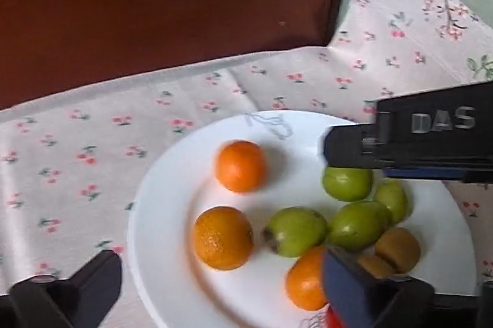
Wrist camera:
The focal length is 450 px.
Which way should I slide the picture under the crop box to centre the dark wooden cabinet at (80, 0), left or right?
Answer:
right
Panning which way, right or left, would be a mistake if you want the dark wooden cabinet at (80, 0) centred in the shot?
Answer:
right
